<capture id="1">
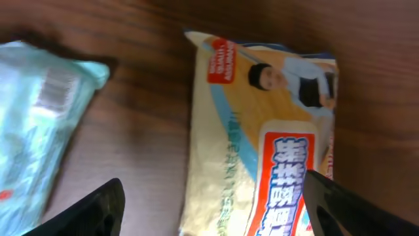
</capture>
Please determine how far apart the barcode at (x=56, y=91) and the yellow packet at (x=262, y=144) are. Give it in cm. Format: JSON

{"value_cm": 12.1}

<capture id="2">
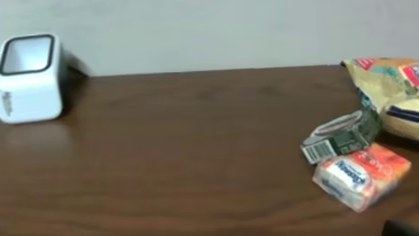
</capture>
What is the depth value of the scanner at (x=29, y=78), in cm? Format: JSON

{"value_cm": 46.1}

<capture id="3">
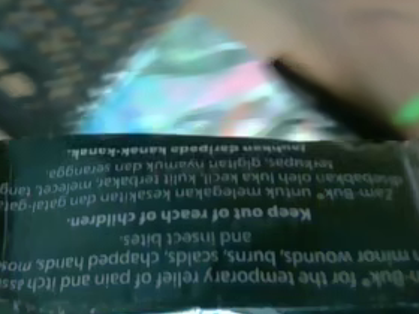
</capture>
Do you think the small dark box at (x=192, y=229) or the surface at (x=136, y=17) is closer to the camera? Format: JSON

{"value": "small dark box at (x=192, y=229)"}

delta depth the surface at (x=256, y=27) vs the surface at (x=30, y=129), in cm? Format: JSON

{"value_cm": 13.6}

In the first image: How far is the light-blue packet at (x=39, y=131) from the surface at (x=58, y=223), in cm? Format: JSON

{"value_cm": 7.0}

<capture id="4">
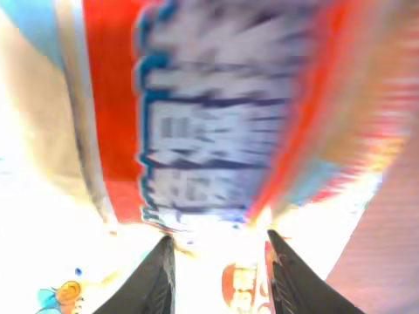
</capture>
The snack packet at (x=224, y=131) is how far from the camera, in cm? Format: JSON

{"value_cm": 10.3}

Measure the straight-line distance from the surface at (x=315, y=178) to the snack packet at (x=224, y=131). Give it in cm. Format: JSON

{"value_cm": 4.6}

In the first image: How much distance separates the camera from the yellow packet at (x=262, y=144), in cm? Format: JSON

{"value_cm": 13.2}

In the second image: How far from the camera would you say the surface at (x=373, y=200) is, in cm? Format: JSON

{"value_cm": 33.3}

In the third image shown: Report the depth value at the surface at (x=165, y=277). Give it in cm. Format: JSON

{"value_cm": 6.1}

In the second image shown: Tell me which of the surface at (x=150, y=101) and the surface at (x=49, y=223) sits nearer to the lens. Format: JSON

{"value": "surface at (x=49, y=223)"}

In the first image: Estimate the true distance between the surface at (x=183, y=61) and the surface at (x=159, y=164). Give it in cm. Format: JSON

{"value_cm": 8.0}

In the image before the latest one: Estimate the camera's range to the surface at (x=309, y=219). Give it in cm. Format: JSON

{"value_cm": 6.8}

